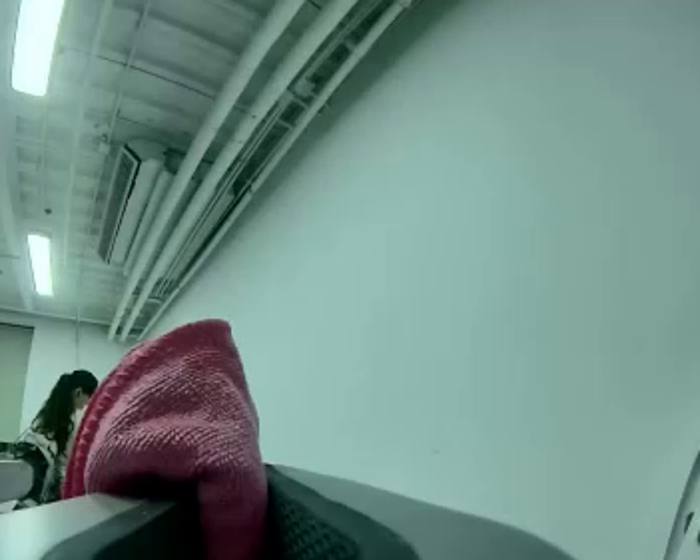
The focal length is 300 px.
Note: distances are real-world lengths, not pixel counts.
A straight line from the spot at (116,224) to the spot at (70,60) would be 47.7 in long.
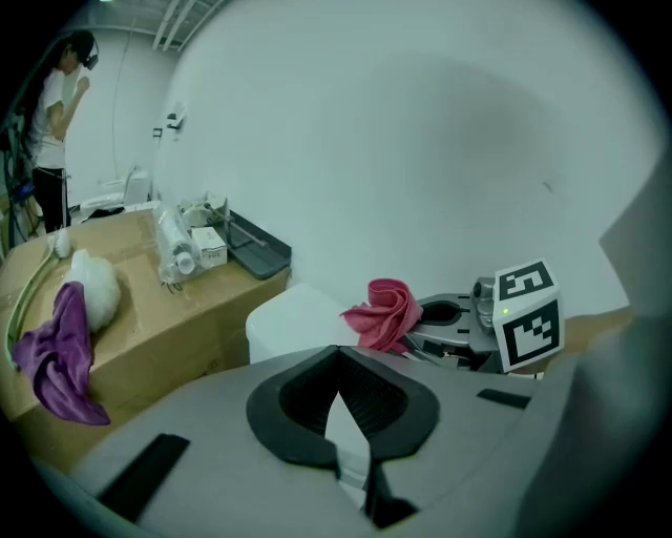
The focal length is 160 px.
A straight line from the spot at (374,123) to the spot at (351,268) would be 11.2 in long.
